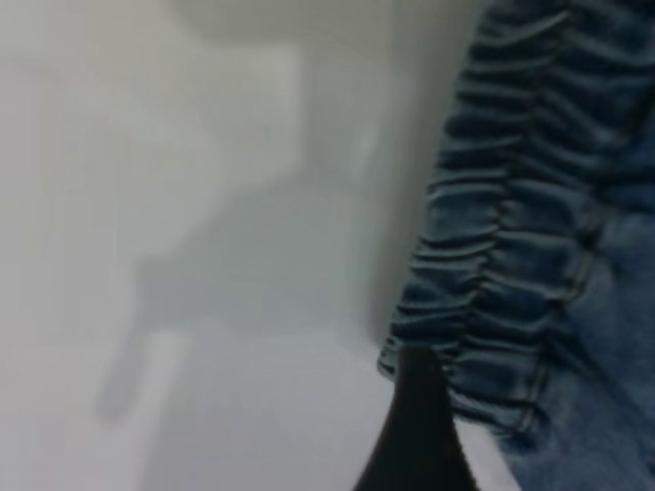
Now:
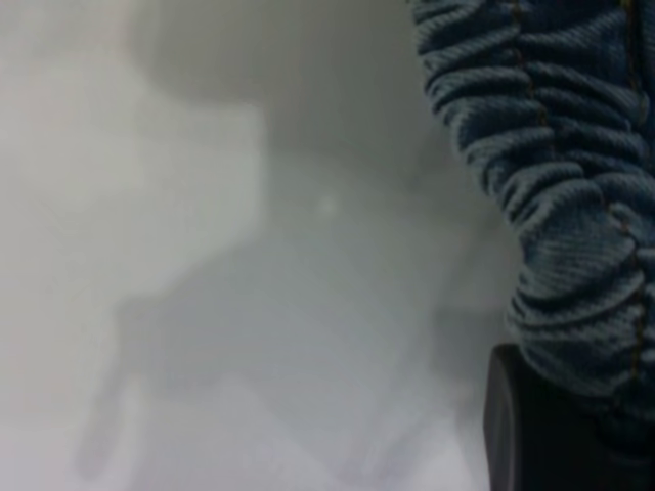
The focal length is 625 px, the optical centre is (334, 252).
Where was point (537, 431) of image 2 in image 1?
on the gripper
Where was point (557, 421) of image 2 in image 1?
on the gripper
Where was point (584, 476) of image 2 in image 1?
on the gripper
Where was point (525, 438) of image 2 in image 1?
on the gripper
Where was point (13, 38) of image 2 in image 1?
out of view
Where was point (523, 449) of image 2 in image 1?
on the gripper
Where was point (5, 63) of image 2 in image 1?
out of view
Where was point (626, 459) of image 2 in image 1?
on the gripper
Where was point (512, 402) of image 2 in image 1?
on the gripper
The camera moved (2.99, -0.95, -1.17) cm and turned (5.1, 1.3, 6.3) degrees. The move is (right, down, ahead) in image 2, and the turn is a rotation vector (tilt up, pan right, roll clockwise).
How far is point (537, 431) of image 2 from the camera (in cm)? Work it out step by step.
Same point in image 1: it moves with the camera, so can't triangulate
Estimated depth ≈ 9.4 cm
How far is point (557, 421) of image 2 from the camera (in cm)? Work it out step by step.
Same point in image 1: it moves with the camera, so can't triangulate
Estimated depth ≈ 9.8 cm
